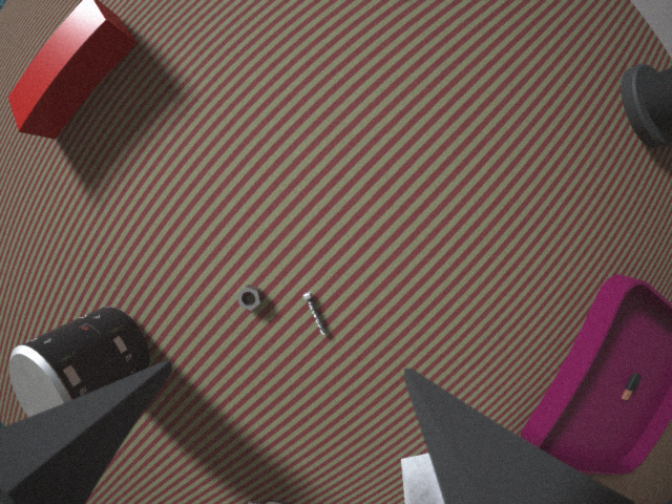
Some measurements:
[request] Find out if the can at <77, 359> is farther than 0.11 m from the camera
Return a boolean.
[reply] True
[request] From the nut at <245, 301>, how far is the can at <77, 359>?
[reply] 0.132 m.
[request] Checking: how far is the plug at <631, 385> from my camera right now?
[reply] 0.236 m.
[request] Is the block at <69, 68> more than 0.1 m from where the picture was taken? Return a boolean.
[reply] True
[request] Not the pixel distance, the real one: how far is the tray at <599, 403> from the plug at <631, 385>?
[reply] 0.048 m.
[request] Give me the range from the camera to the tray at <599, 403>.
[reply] 0.246 m.
